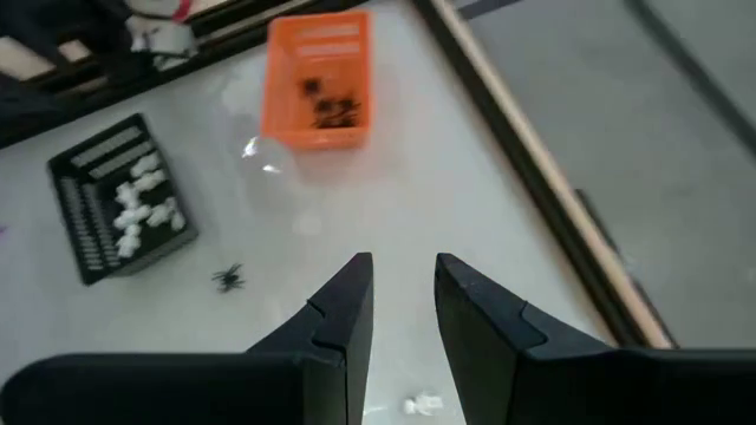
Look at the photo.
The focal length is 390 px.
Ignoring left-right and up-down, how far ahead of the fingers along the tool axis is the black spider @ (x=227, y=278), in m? 0.258 metres
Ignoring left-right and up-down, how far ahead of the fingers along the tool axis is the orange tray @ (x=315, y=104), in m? 0.375 metres
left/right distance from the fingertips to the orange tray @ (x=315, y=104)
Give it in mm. left: 80 millimetres
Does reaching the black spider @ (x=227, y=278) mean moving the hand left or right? left
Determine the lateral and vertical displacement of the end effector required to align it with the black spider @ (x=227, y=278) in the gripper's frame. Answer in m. left: 0.164 metres, then down: 0.150 metres
